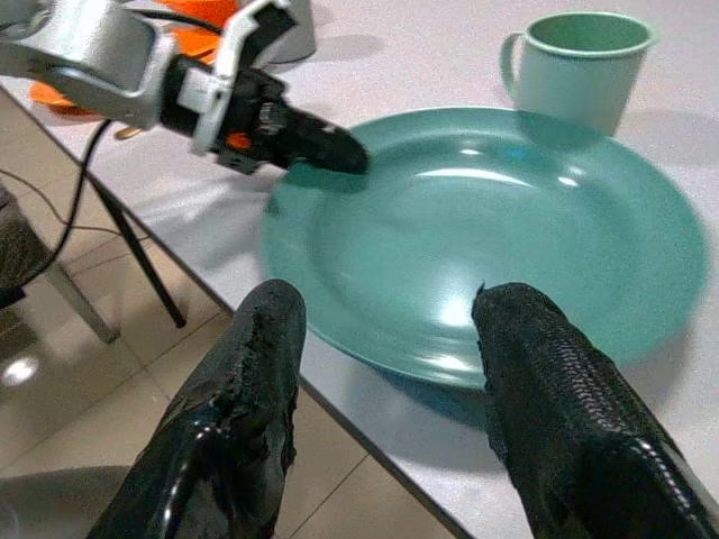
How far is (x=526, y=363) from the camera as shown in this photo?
7.1 cm

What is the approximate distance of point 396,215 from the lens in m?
0.291

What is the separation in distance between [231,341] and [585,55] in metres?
0.290

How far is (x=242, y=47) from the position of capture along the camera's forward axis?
27.3 cm

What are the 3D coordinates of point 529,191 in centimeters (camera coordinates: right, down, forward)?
(11.2, -4.8, 29.6)

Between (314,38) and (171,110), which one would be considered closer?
(171,110)

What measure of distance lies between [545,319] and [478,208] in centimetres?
22.3

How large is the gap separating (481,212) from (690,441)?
157 millimetres

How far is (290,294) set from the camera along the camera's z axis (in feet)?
0.312

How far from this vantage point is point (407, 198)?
0.301 metres

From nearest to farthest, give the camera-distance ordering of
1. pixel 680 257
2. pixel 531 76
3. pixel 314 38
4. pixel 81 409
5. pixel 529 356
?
pixel 529 356 < pixel 680 257 < pixel 531 76 < pixel 314 38 < pixel 81 409

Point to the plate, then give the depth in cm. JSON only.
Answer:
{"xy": [483, 235], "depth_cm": 27.4}

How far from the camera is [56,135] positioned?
45.1 centimetres

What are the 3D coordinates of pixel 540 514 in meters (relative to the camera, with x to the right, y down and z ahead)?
(0.026, 0.035, 0.065)

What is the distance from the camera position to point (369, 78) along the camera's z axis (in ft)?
1.536

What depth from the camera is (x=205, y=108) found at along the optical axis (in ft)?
0.848

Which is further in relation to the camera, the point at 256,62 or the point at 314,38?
the point at 314,38

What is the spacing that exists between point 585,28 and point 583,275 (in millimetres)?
199
